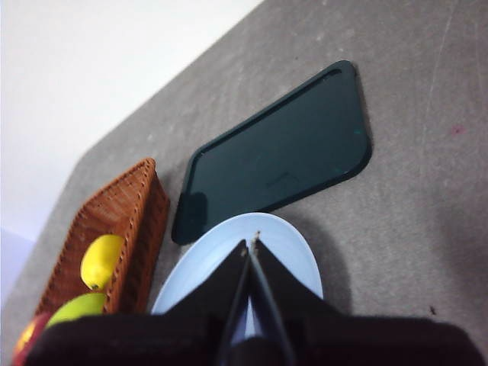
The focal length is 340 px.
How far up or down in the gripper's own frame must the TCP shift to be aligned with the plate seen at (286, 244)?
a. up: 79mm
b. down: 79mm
b. down: 79mm
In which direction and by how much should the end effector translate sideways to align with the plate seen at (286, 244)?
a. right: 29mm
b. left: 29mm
a. right: 29mm
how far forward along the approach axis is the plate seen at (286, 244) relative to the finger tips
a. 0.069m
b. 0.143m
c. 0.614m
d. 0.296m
b. 0.143m
